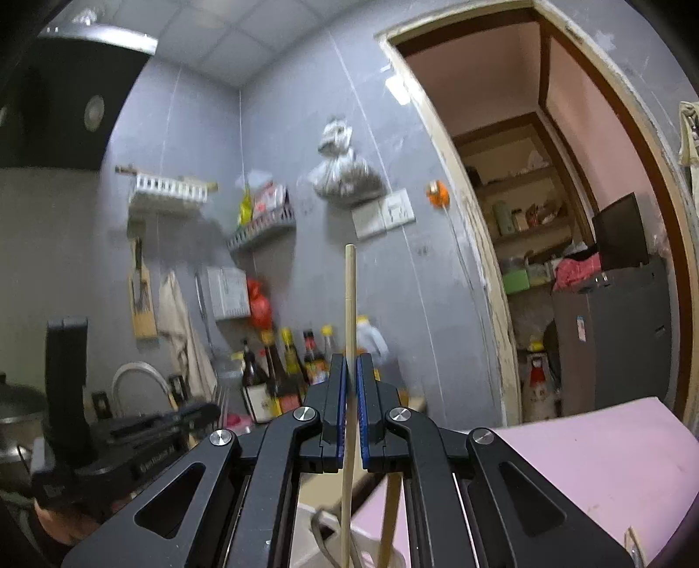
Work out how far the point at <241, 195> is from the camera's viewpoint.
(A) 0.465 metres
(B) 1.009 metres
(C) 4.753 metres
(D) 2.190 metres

B

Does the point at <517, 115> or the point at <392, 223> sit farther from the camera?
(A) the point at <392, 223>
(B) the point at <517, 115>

B

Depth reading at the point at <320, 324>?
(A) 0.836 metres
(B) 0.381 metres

A

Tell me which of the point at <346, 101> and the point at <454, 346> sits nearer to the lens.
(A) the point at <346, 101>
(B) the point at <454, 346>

B

